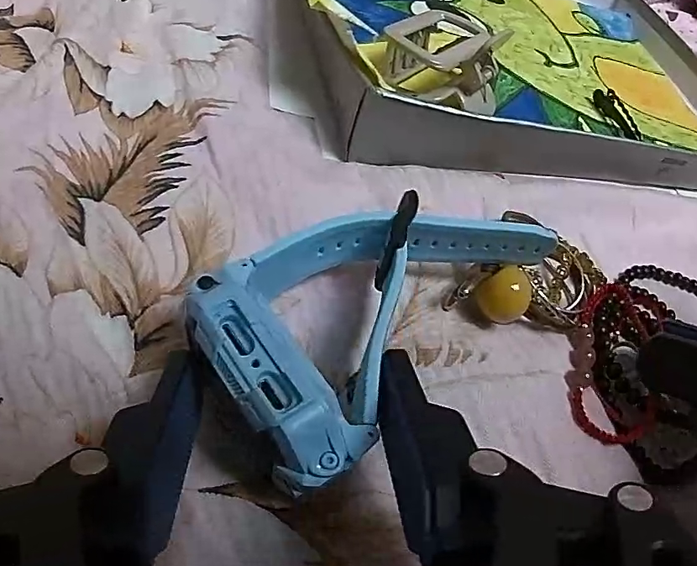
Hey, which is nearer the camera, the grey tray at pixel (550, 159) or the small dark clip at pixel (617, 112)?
The grey tray.
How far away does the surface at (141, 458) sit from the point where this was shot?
7.9 centimetres.
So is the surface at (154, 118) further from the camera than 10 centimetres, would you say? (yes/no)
Yes.
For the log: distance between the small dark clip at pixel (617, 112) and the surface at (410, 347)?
22.8 centimetres.
